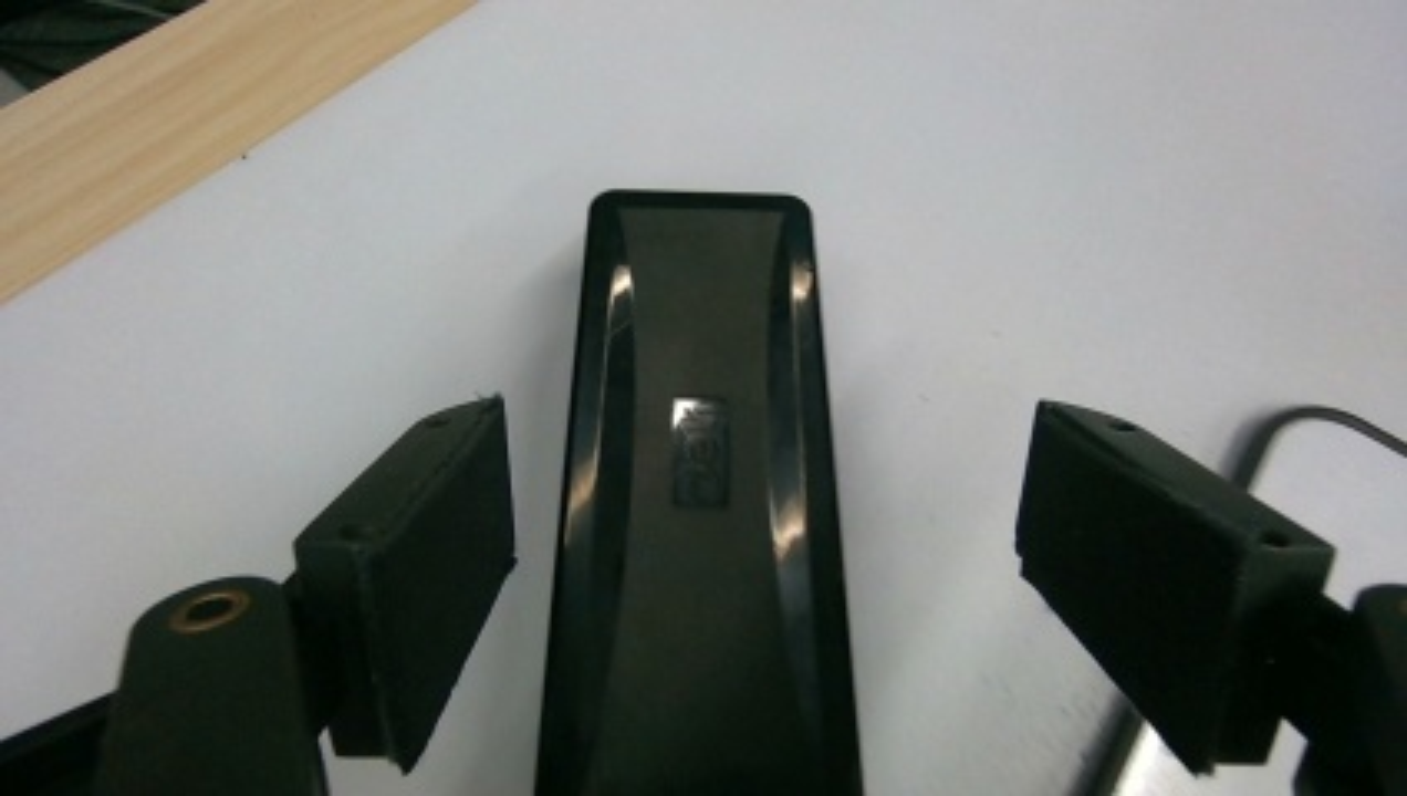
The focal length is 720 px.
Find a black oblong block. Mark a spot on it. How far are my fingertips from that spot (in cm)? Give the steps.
Where the fingertips would meet: at (765, 446), depth ≈ 11.4 cm
Black oblong block: at (698, 495), depth ≈ 12.7 cm
Forward = object depth − fingertip depth = 12.7 − 11.4 = 1.3 cm
Right of the fingertips ≈ -1.1 cm
Down from the fingertips ≈ 1.0 cm
Distance = √(forward² + right² + down²) = √(1.3² + (-1.1)² + 1.0²) = 2.0 cm
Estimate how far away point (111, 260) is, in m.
0.180
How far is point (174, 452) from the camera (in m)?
0.158
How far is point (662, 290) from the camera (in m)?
0.147
